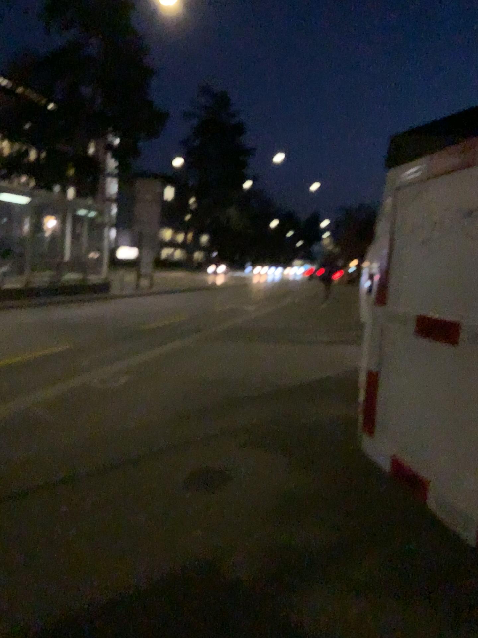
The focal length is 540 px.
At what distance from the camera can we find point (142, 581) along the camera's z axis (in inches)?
89.2

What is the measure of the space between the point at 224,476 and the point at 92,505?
89 centimetres

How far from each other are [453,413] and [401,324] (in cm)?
84

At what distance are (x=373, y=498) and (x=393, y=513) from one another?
0.20 m

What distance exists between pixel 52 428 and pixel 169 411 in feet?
3.48

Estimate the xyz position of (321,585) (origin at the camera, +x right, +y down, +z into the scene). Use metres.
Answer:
(0.36, 1.18, 2.31)

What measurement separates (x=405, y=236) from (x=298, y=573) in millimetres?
2244

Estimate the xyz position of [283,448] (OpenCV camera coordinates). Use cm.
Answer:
(35, 104, 406)

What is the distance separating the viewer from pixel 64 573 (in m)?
2.28

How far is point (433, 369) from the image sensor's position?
317 centimetres

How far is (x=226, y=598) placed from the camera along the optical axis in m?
2.19

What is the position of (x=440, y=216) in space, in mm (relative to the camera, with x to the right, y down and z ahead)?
(1215, -570, 3211)

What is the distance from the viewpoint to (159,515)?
2.85m

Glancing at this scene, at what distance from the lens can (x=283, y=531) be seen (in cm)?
278

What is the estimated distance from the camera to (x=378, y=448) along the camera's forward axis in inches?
153

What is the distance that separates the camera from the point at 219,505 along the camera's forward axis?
3023 millimetres

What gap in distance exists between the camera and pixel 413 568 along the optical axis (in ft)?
8.23
